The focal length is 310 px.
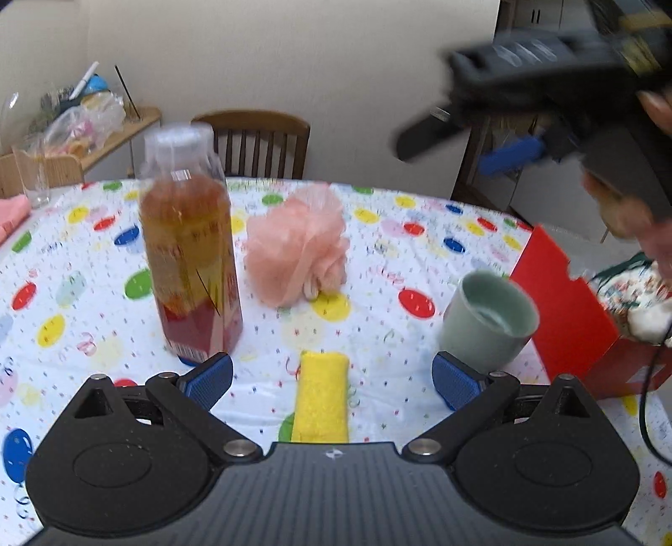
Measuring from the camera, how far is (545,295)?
32.2 cm

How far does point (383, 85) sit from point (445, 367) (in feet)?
4.022

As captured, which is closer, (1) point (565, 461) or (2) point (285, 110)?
(1) point (565, 461)

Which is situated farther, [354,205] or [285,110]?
[285,110]

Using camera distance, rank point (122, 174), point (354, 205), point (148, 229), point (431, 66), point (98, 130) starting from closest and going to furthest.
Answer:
point (148, 229)
point (354, 205)
point (98, 130)
point (122, 174)
point (431, 66)

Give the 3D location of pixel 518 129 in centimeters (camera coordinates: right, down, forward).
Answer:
(173.8, -140.8, 232.3)

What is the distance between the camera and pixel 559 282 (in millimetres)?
298

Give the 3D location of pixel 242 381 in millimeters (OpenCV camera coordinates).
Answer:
(-75, 86, 247)

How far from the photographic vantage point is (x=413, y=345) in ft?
0.997

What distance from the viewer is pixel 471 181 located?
297.6 centimetres

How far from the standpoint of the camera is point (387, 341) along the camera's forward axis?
303 millimetres

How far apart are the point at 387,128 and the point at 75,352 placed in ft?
4.121

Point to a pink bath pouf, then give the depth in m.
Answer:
(298,248), 0.282 m

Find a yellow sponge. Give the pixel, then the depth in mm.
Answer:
(322, 396), 231 mm

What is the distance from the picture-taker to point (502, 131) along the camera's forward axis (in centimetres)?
249.3

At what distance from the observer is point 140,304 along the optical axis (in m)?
0.292

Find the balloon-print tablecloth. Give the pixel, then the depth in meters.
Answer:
(62,294), 0.274 meters

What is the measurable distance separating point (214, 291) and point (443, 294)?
0.279m

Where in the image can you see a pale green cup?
(486, 318)

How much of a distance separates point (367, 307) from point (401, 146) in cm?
21.3

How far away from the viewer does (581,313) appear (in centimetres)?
25.4

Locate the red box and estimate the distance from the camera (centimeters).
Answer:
[562,311], 28.6 centimeters
